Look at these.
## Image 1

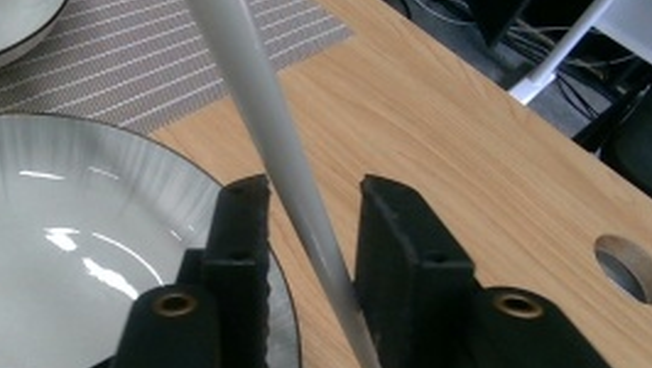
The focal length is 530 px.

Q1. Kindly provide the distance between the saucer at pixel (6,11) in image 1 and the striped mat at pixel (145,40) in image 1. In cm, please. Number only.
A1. 7.9

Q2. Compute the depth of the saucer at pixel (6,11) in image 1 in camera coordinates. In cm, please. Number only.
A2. 27.7

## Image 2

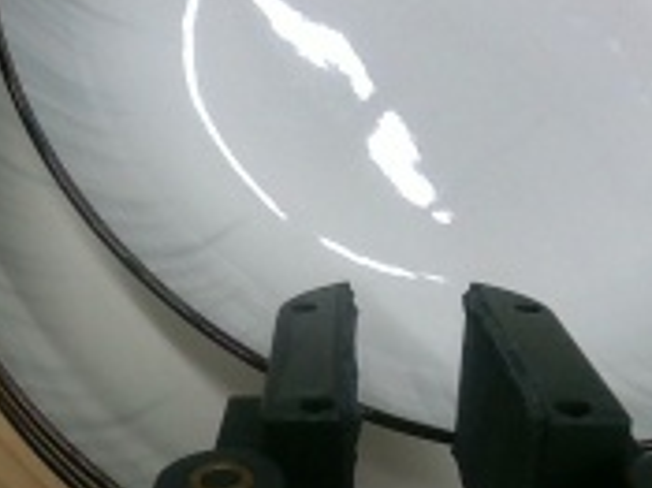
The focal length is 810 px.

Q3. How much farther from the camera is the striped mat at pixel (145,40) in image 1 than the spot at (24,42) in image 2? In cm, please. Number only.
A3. 18.3

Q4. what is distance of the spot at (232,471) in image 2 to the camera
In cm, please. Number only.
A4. 7.0

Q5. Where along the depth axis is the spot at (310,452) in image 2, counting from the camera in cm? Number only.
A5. 7.4

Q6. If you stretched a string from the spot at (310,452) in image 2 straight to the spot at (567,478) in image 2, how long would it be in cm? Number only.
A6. 2.4

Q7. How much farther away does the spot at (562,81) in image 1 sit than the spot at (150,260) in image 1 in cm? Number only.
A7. 166.2

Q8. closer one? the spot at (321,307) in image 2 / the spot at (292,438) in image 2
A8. spot at (292,438) in image 2

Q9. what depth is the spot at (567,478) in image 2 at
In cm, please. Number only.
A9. 7.4

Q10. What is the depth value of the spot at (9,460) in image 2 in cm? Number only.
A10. 13.4

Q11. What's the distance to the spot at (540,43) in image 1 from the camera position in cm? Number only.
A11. 190.0

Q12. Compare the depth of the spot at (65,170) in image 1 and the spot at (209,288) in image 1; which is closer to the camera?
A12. spot at (209,288) in image 1

